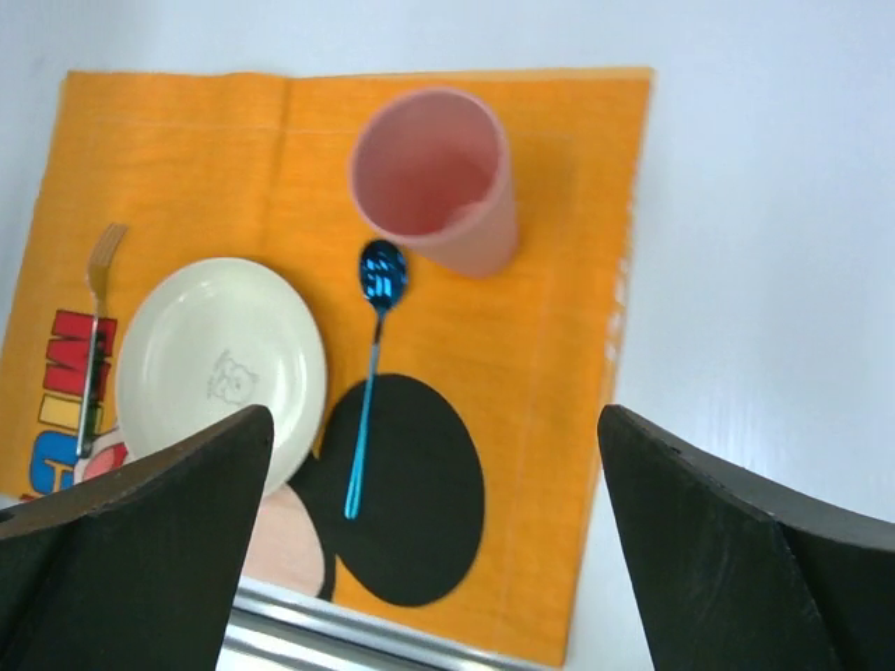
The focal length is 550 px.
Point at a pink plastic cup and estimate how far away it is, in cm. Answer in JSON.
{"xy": [430, 181], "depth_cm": 36.2}
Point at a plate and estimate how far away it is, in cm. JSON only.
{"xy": [221, 338], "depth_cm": 45.6}
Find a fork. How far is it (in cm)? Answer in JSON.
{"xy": [104, 250], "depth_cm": 50.7}
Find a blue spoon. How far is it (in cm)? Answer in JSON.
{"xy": [383, 266], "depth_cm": 40.1}
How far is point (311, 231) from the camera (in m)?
0.45
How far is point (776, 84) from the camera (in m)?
0.36
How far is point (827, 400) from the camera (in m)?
0.33
